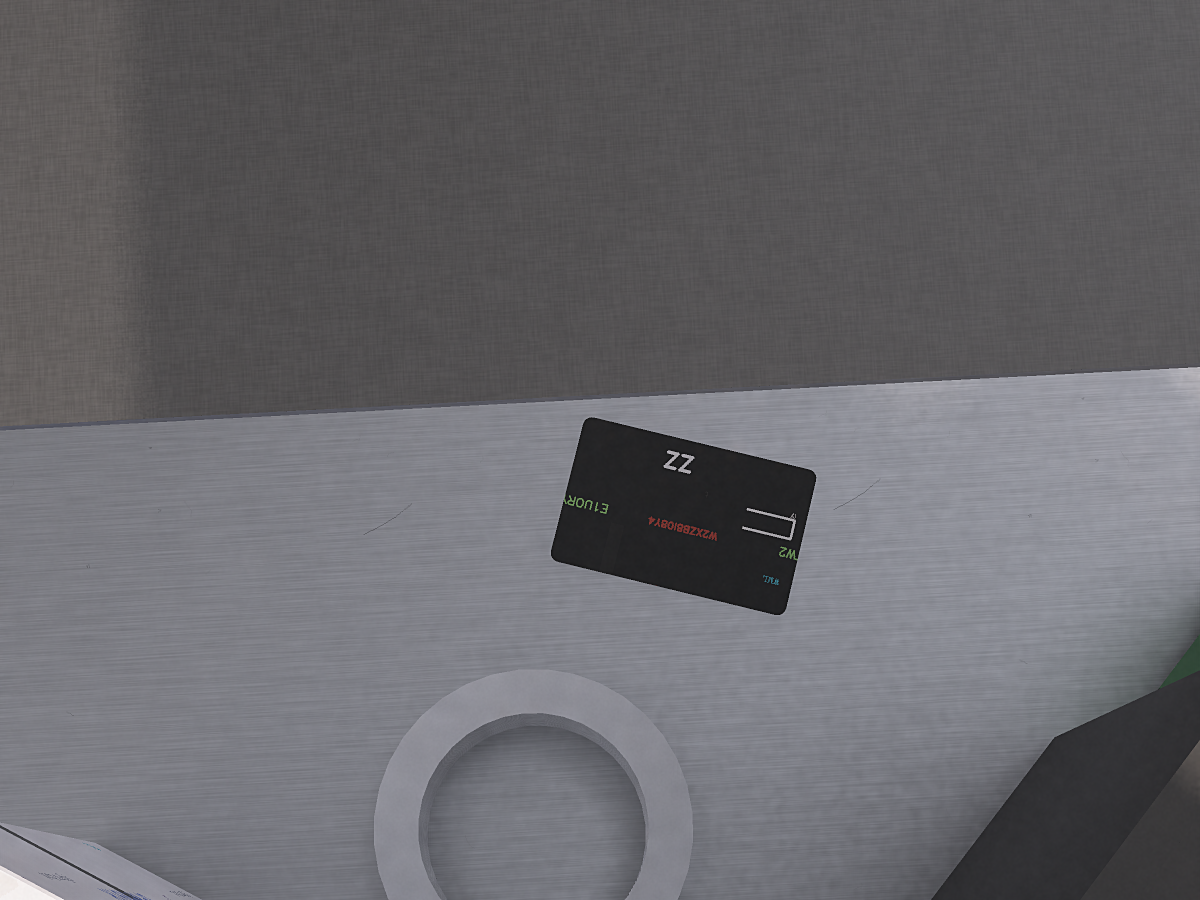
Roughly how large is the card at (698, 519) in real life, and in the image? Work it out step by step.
Actual size ≈ 8.6 cm
Edges: (567, 487), (800, 544)
Size in the image = √((800 − 567)² + (544 − 487)²) = 240 px
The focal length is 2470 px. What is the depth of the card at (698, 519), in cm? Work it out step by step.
Depth = focal length × actual size ÷ size in the image = 2470 × 8.6 ÷ 240 = 88.5 cm
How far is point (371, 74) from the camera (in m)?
1.863
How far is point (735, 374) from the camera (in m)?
1.818
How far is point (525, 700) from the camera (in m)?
0.822
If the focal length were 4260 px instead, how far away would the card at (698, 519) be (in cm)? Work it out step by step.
Depth = focal length × actual size ÷ size in the image = 4260 × 8.6 ÷ 240 = 152.7 cm
